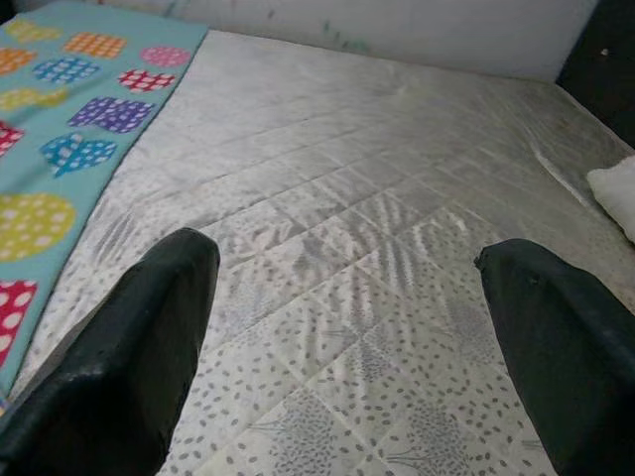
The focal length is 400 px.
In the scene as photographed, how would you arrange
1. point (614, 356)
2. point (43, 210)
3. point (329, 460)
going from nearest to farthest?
point (614, 356) → point (329, 460) → point (43, 210)

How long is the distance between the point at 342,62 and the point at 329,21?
0.171 m

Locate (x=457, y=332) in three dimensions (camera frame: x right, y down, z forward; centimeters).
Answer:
(18.7, 13.1, 54.6)

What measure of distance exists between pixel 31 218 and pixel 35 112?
31.5cm

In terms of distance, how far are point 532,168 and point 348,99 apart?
475 millimetres

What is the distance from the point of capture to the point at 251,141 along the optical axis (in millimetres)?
824

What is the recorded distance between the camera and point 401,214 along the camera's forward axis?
720 mm

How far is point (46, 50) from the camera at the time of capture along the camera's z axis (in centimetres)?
96.0

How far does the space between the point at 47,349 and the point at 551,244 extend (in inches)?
30.86

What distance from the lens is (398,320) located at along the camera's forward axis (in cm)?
54.3

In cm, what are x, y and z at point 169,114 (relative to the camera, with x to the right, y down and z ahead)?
(-31.5, -25.5, 85.1)

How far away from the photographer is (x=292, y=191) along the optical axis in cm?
71.9

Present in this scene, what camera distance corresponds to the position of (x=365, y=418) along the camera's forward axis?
0.437 metres

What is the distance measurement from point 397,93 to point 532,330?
1149 millimetres

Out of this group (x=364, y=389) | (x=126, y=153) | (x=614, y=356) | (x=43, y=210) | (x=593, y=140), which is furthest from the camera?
(x=593, y=140)

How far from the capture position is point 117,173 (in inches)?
26.76

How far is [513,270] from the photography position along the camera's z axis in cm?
8.9

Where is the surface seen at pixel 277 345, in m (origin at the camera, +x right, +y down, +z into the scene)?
(-0.050, 0.132, 0.486)

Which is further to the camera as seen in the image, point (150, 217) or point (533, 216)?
point (533, 216)

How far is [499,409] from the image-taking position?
0.473m

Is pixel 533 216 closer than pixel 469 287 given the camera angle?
No

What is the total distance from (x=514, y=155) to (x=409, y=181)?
0.349 meters

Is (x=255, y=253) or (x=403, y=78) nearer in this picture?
(x=255, y=253)
